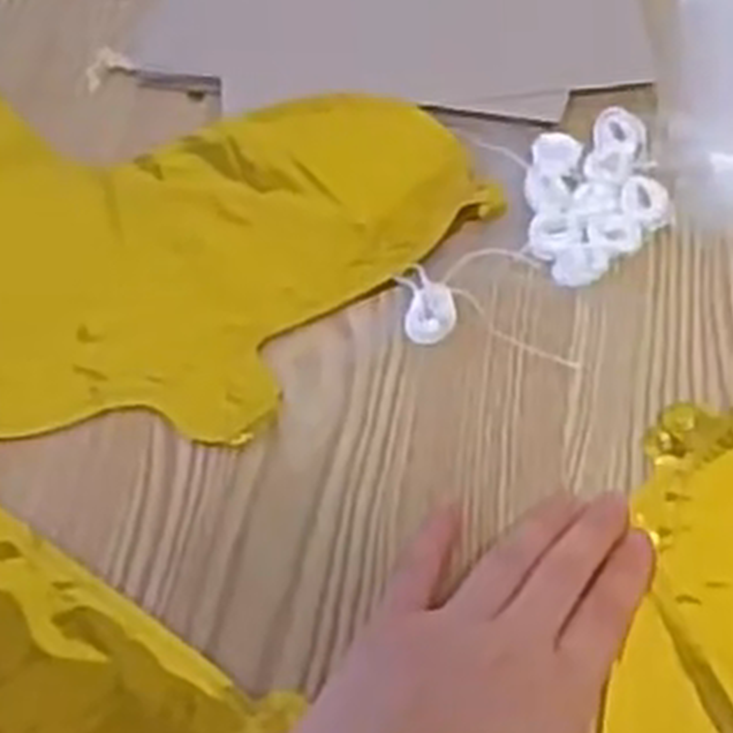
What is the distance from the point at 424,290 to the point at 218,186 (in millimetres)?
112

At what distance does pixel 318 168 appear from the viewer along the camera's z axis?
0.589 metres

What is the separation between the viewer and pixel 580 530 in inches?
18.14

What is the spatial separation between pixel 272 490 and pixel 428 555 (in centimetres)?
6.7

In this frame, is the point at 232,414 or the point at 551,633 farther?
the point at 232,414

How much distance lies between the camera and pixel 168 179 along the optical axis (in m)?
0.600

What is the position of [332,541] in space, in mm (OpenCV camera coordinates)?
(-12, 62, 481)

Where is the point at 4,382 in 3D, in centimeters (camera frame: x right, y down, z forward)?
(-13.8, 0.7, 53.6)

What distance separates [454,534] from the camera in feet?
1.554

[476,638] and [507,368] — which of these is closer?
[476,638]

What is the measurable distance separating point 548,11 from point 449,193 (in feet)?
0.463

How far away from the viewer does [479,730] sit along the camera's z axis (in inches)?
15.62

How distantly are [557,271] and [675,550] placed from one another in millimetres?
133

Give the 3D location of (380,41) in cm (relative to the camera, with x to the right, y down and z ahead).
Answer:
(0.7, -15.4, 66.5)

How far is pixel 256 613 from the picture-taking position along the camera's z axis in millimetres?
465

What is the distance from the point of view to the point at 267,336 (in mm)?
539

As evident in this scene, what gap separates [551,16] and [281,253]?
195 millimetres

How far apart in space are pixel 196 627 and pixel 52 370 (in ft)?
0.429

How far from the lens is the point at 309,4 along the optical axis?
2.223 ft

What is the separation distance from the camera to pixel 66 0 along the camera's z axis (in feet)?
2.249
